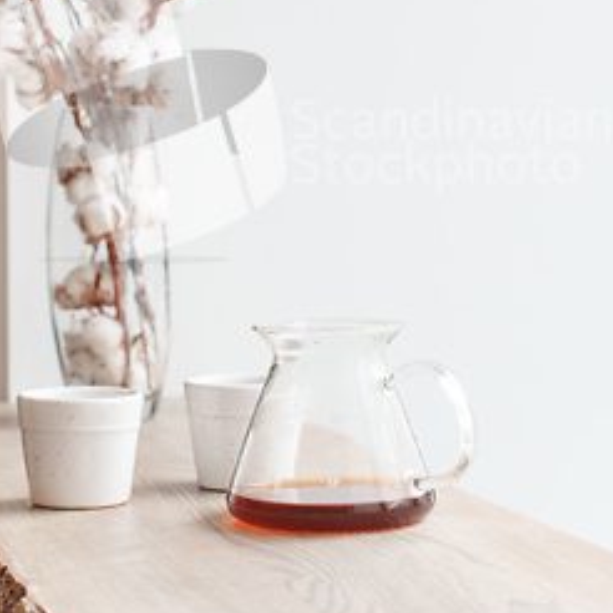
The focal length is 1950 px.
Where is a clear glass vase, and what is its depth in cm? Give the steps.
Location: (110, 265)
Edges: (68, 110), (145, 417)
Size in the image = sqrt((145 - 68)^2 + (417 - 110)^2) = 317 px
Real size ≈ 23.0 cm
Distance from the camera = focal length * real size / size in the image = 1950 * 23.0 / 317 = 141.5 cm
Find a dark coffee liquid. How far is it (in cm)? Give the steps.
Location: (327, 507)
Edges: (230, 509), (432, 507)
Size in the image = sqrt((432 - 230)^2 + (509 - 507)^2) = 202 px
Real size ≈ 11.0 cm
Distance from the camera = focal length * real size / size in the image = 1950 * 11.0 / 202 = 106.2 cm
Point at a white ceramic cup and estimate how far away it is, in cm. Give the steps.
Location: (80, 444)
Edges: (68, 507), (90, 387)
Size in the image = sqrt((90 - 68)^2 + (507 - 387)^2) = 122 px
Real size ≈ 7.1 cm
Distance from the camera = focal length * real size / size in the image = 1950 * 7.1 / 122 = 113.5 cm
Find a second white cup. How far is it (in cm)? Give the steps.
Location: (220, 424)
Edges: (208, 489), (228, 375)
Size in the image = sqrt((228 - 208)^2 + (489 - 375)^2) = 116 px
Real size ≈ 7.1 cm
Distance from the camera = focal length * real size / size in the image = 1950 * 7.1 / 116 = 119.4 cm
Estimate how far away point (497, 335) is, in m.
1.786
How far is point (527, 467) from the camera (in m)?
1.792
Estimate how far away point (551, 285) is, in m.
1.811
